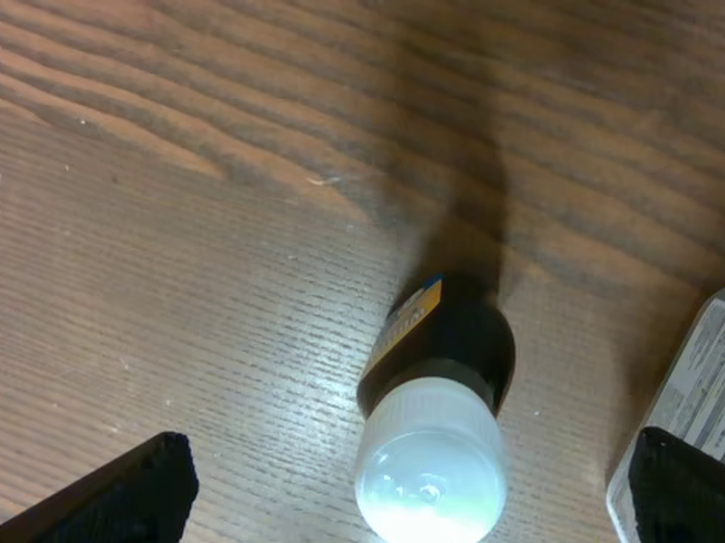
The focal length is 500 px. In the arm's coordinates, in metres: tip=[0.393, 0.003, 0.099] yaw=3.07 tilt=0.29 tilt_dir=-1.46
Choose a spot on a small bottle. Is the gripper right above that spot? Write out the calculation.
Small bottle: pixel (438, 369)
Where the gripper would land: (394, 455)
Gap right in the image ≈ 0.008 m
Gap up in the image ≈ 0.010 m
Image right, in the arm's axes = (cos(yaw), sin(yaw)) = (cos(3.07), sin(3.07)) = (-0.997, 0.072)
Image up, in the arm's axes = (-sin(yaw), cos(yaw)) = (-0.072, -0.997)
Move = gap right * image right + gap up * image up = 0.008 * (-0.997, 0.072) + 0.010 * (-0.072, -0.997) = (-0.009, -0.009) m
Target = tip + move = (0.393, 0.003) + (-0.009, -0.009) = (0.384, -0.006) m
Distance to move = sqrt((-0.009)^2 + (-0.009)^2) = 0.013 m
Lined up (within 0.02 m)? 0.013 < 0.02, so yes
